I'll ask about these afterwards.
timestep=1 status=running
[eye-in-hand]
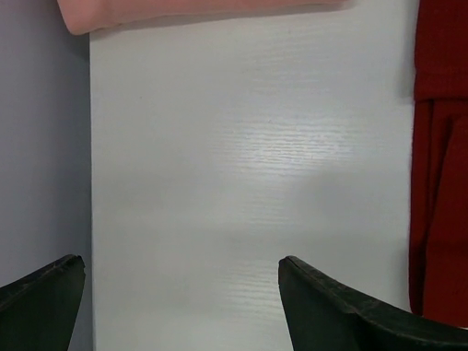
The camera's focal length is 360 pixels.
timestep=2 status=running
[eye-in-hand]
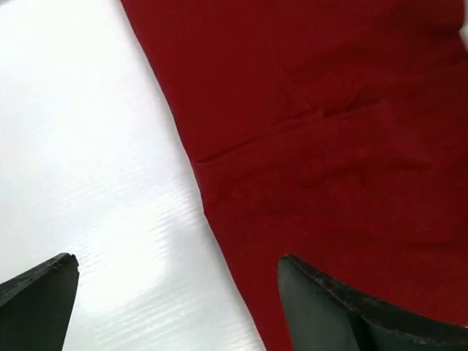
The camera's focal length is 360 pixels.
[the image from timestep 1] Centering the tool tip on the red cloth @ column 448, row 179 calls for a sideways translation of 17.0 cm to the right.
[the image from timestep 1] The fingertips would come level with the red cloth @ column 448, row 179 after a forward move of 8.3 cm.
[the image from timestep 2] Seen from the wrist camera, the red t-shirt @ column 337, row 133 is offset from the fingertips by 11.6 cm to the right.
